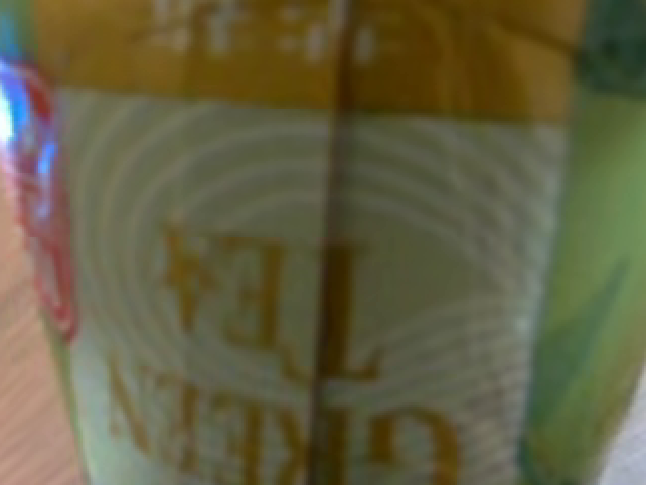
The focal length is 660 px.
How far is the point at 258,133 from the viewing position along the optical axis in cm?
5.4

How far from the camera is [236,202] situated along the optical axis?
2.20 inches

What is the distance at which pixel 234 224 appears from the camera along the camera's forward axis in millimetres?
56

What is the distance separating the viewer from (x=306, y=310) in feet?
0.190

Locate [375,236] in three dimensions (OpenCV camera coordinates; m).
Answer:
(0.005, -0.001, 0.056)

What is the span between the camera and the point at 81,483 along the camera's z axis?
13.36 inches

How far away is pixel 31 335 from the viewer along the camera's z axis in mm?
325

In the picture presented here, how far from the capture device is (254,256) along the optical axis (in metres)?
0.057

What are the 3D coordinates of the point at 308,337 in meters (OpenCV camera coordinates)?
(-0.001, 0.008, 0.059)

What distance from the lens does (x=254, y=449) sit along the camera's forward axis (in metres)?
0.062

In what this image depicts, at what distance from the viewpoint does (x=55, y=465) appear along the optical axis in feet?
1.114

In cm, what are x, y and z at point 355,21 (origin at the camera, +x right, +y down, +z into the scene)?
(0.3, -1.8, 5.1)
